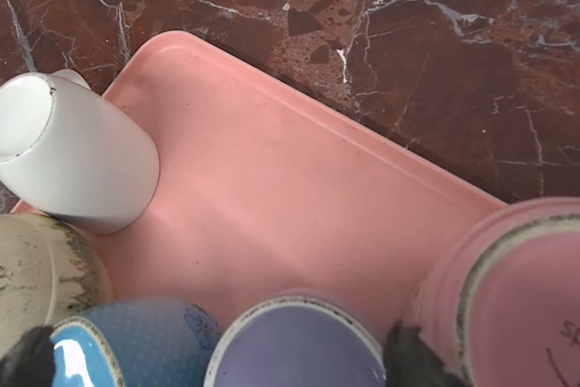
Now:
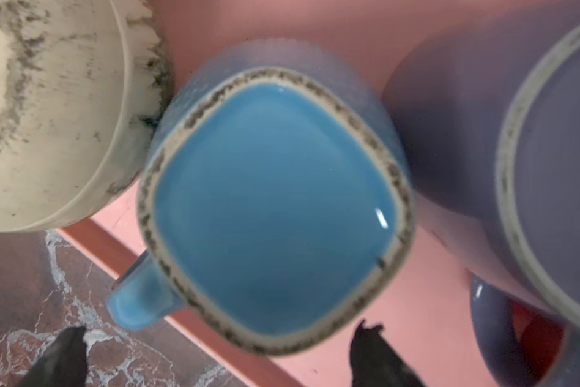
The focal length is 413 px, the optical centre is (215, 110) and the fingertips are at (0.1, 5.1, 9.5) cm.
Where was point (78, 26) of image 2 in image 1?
[26, 281]
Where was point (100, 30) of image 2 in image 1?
[40, 285]
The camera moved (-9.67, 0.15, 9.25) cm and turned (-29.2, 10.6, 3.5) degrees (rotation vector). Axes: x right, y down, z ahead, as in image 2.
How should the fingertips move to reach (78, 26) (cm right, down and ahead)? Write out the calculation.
Same point in image 1: (26, 281)
Lens distortion: small
Corrected for the turn = (26, 281) rotated by (29.2, -10.6, -3.5) degrees = (-51, 80)
Shift in x = -51 - 78 = -129 px
Pixels from centre = -51 - 215 = -266 px
Depth = (focal length · move right - pixels from centre · move ahead) / shift = (413 · (-9.67) - (-266) · 9.25) / (-129) = (-3993.71 - (-2460.5)) / (-129) = -1533.21 / (-129) = 11.9 cm
Right of the camera = (x - centre x) · depth / focal length = (78 - 215) · 11.9 / 413 = -3.9 cm
Down from the camera = (y - centre y) · depth / focal length = (26 - 110) · 11.9 / 413 = -2.4 cm
From the fingertips = (right, down, depth) - fingertips = (-3.9, -2.4, 11.9) - (0.1, 5.1, 9.5) = (-4.0, -7.5, 2.4) cm
Between the fingers? no
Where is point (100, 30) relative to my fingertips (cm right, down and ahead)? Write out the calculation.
Same point in image 1: (40, 285)
Lens distortion: small
Corrected for the turn = (40, 285) rotated by (29.2, -10.6, -3.5) degrees = (-35, 83)
Shift in x = -35 - 100 = -135 px
Pixels from centre = -35 - 215 = -250 px
Depth = (focal length · move right - pixels from centre · move ahead) / shift = (413 · (-9.67) - (-250) · 9.25) / (-135) = (-3993.71 - (-2312.5)) / (-135) = -1681.21 / (-135) = 12.5 cm
Right of the camera ≈ -3.4 cm
Down from the camera ≈ -2.2 cm
From the fingertips = (right, down, depth) - fingertips = (-3.4, -2.2, 12.5) - (0.1, 5.1, 9.5) = (-3.5, -7.3, 3.0) cm
Between the fingers? no
